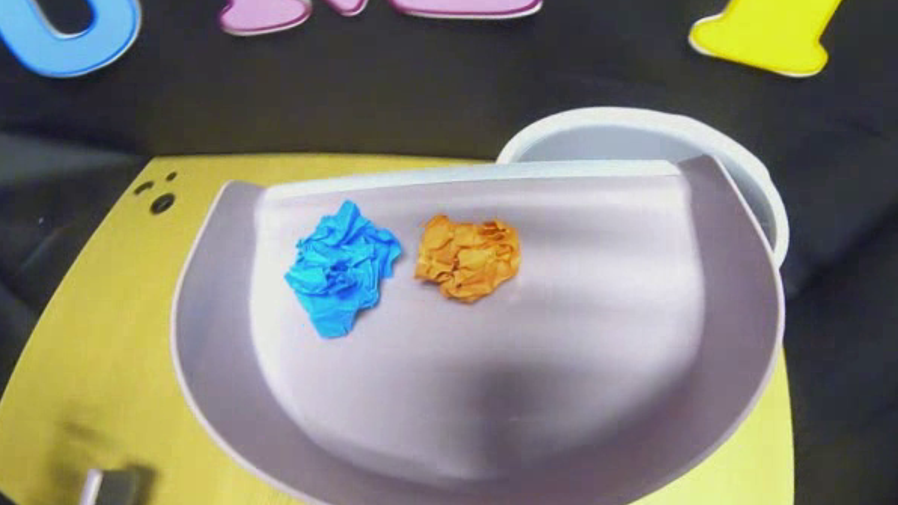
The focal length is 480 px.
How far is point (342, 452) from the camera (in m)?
0.154
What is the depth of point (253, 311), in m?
0.180
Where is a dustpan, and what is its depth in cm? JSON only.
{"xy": [473, 348], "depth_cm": 17.3}
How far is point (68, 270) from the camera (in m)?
0.418
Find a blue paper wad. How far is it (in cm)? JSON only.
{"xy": [342, 264], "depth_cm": 18.1}
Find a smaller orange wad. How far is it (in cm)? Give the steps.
Location: (469, 257)
Edge pixels: (417, 257), (519, 265)
Size in the image = sqrt((519 - 417)^2 + (265 - 257)^2) = 102 px
True size ≈ 3.9 cm
Depth = focal length * true size / size in the image = 480 * 3.9 / 102 = 18.4 cm
